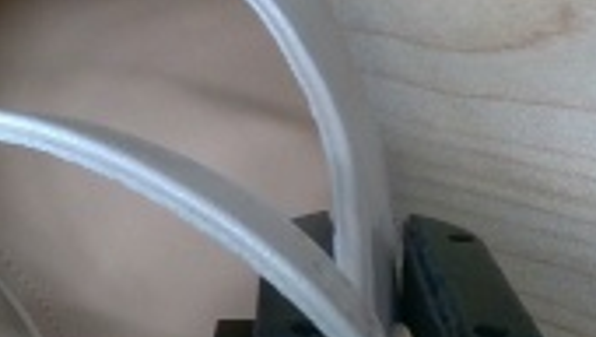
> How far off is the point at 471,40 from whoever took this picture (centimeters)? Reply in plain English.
14.5 cm, roughly.
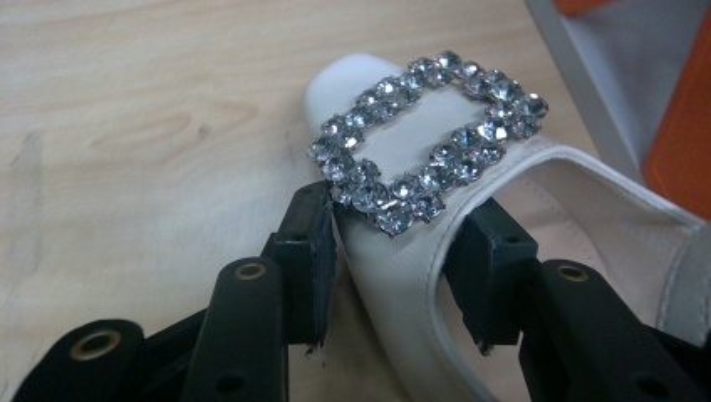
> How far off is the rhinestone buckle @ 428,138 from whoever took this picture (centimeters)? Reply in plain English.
9.7 cm, roughly.
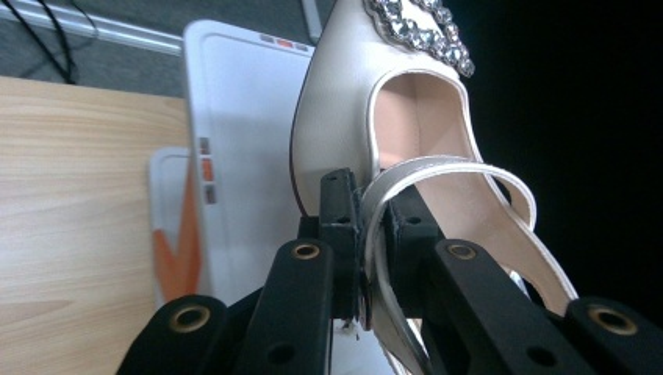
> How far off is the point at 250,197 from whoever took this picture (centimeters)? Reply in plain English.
17.7 cm, roughly.
